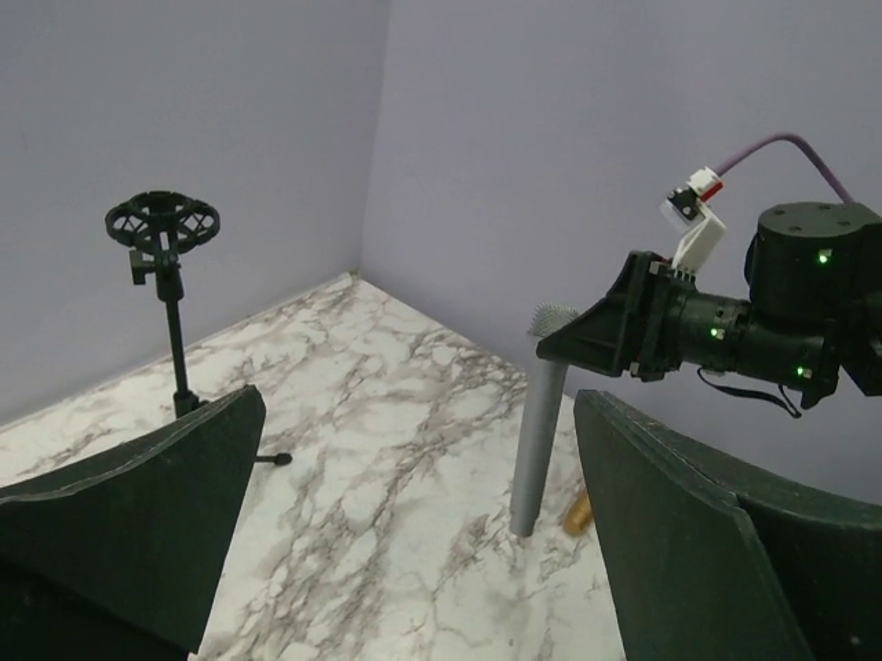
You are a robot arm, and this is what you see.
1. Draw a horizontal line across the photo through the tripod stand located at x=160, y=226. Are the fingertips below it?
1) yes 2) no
1)
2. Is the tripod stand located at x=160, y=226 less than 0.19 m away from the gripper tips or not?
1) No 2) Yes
1)
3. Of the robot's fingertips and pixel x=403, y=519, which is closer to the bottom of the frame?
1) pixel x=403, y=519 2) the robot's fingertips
1)
